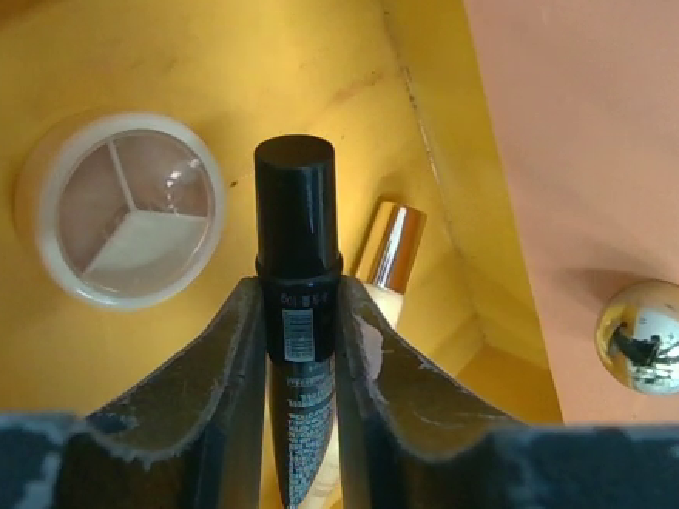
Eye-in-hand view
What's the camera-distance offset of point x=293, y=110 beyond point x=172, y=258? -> 33mm
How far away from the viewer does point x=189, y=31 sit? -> 173mm
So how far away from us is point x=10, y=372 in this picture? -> 163mm
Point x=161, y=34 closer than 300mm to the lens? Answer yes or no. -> Yes
